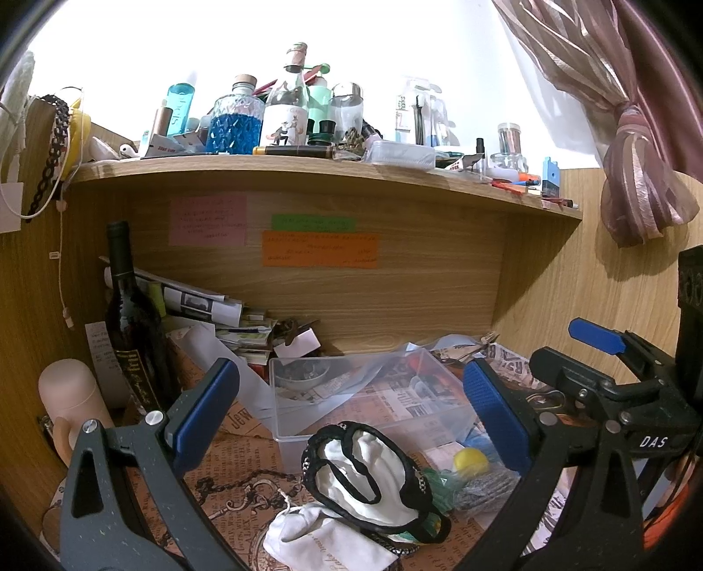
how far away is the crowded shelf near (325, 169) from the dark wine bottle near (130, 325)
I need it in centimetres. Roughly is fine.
26 cm
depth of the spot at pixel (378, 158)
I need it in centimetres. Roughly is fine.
That's 23 cm.
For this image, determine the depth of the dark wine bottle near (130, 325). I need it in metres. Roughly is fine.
That's 0.21 m.
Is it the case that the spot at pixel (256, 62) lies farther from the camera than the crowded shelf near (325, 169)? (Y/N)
Y
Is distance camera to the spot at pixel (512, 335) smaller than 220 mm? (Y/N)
N
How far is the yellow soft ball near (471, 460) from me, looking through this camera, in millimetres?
236 mm or so.
